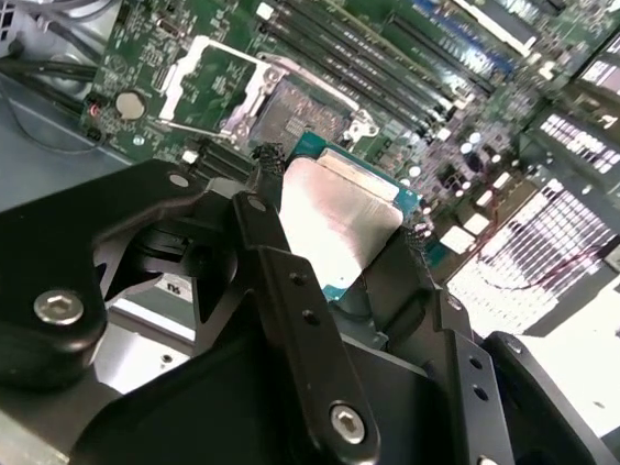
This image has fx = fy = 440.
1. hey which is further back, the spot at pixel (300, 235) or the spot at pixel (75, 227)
The spot at pixel (300, 235), it's more distant.
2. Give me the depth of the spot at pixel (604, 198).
About 251 mm.
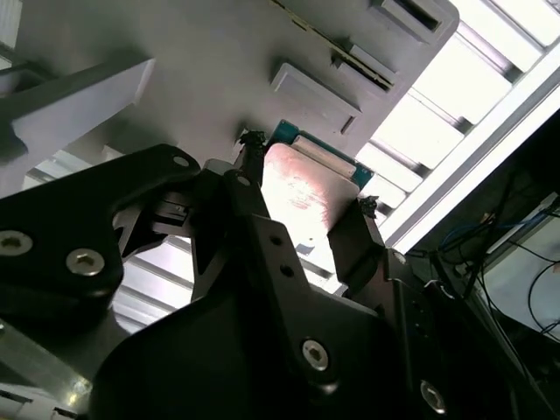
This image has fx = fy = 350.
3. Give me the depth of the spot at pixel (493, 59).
About 210 mm.
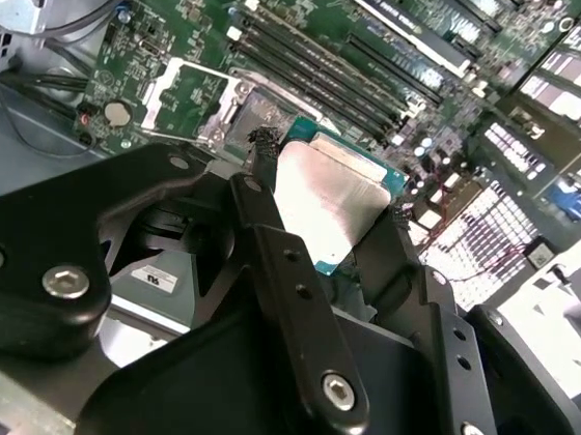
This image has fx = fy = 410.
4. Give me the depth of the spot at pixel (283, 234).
About 92 mm.
